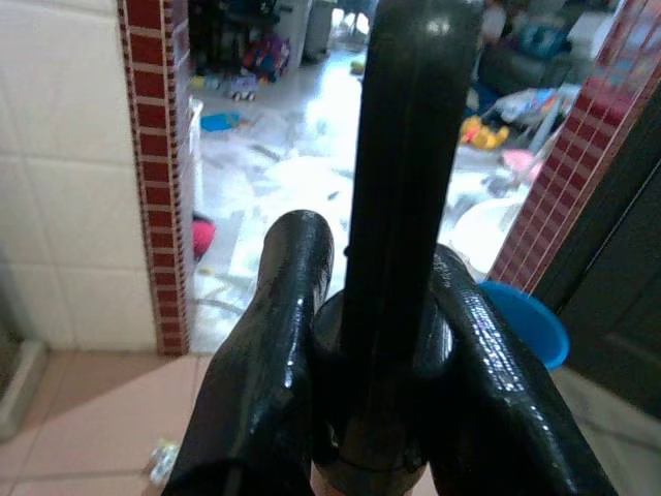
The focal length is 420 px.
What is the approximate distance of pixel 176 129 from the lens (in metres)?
0.654

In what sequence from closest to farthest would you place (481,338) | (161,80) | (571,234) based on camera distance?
(481,338) < (161,80) < (571,234)

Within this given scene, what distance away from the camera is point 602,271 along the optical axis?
996mm

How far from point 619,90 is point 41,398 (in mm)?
1295

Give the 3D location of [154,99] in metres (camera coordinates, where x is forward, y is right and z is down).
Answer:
(0.616, -0.267, -0.220)

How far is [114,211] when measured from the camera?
727 mm

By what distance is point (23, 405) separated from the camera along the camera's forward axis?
2.591 ft

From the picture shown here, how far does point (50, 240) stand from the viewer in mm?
752

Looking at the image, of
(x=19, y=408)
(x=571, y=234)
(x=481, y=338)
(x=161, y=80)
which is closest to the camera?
(x=481, y=338)

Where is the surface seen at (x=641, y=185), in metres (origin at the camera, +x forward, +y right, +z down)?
(0.886, 0.645, -0.135)

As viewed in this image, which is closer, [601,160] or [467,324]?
[467,324]

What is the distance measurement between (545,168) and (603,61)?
9.83 inches

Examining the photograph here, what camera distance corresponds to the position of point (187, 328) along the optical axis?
921mm

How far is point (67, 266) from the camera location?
0.790 m

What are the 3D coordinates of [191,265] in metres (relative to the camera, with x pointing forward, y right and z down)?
(0.898, -0.307, 0.034)

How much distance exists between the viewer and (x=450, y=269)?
0.078 metres

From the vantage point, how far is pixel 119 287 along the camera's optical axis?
0.830 meters

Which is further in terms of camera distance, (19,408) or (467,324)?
(19,408)

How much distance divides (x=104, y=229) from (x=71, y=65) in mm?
281

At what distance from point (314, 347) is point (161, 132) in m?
0.671

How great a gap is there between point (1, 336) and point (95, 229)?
0.861 feet

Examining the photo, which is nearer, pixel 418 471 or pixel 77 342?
pixel 418 471

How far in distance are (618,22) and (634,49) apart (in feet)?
0.282
